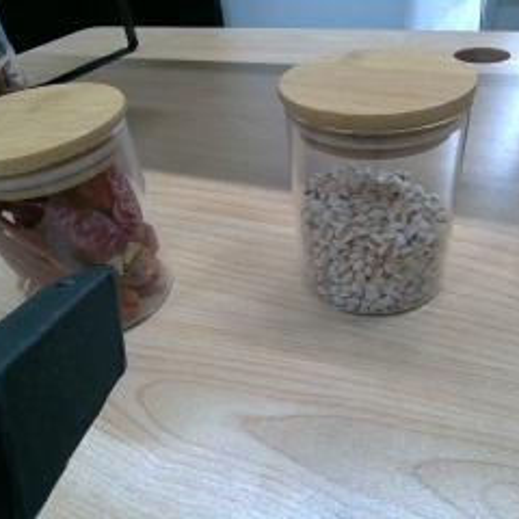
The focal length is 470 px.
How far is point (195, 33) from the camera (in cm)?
62.0
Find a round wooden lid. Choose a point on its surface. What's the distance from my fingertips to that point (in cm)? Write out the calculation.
Where the fingertips would meet: at (328, 287), depth ≈ 11.2 cm
Round wooden lid: at (377, 89), depth ≈ 16.1 cm
Forward = object depth - fingertip depth = 16.1 - 11.2 = 4.9 cm
Right of the fingertips ≈ 2.1 cm
Down from the fingertips ≈ -6.5 cm
Straight-line distance = √(forward² + right² + down²) = √(4.9² + 2.1² + (-6.5)²) = 8.4 cm
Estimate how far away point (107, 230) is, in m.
0.182
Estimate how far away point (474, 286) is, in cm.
21.3
